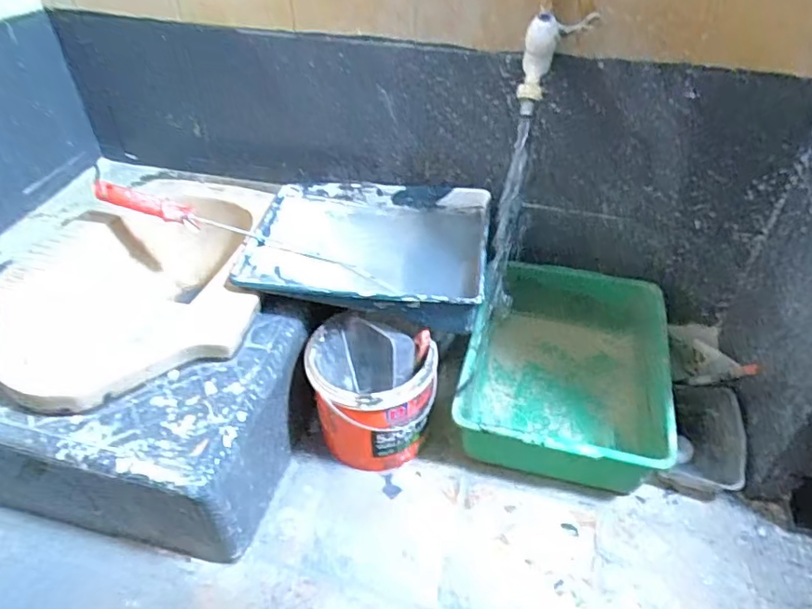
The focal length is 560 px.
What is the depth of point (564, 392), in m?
0.872
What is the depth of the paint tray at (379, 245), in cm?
88.7
